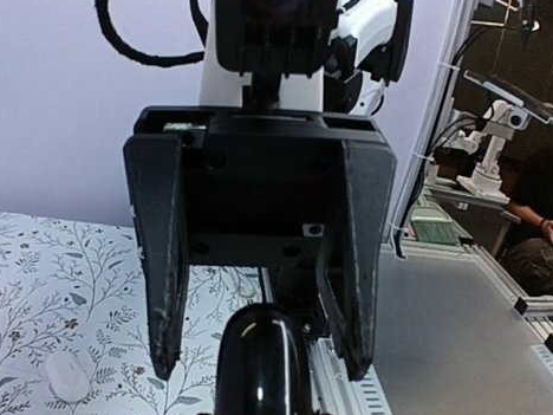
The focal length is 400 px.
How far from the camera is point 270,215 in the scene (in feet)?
0.578

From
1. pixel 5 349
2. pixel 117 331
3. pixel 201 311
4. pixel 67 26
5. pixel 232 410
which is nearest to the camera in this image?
pixel 232 410

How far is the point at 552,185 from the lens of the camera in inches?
57.20

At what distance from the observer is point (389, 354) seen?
0.518 m

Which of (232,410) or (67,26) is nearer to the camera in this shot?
(232,410)

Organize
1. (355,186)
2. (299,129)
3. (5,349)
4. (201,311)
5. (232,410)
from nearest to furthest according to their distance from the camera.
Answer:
(232,410)
(355,186)
(299,129)
(5,349)
(201,311)

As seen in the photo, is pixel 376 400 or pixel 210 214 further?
pixel 376 400

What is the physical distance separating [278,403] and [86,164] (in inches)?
27.83

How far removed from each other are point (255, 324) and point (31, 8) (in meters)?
0.719

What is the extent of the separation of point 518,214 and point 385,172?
1688 mm

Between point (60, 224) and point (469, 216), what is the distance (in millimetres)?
1140

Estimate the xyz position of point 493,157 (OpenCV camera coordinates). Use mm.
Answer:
(731, -173, 1225)

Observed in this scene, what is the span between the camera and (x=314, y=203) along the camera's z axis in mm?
175

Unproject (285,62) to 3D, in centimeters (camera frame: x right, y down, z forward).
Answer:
(0.3, -5.2, 13.9)

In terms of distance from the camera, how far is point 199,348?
465mm

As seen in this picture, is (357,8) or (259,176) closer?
(259,176)

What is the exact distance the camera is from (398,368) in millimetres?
495

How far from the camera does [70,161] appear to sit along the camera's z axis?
0.674m

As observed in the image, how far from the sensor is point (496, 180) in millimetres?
1243

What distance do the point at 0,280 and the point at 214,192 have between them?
0.489m

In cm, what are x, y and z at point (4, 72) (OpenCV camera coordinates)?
(-48.6, -24.9, 58.5)

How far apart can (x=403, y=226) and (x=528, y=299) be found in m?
0.304

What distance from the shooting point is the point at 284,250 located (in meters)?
0.180
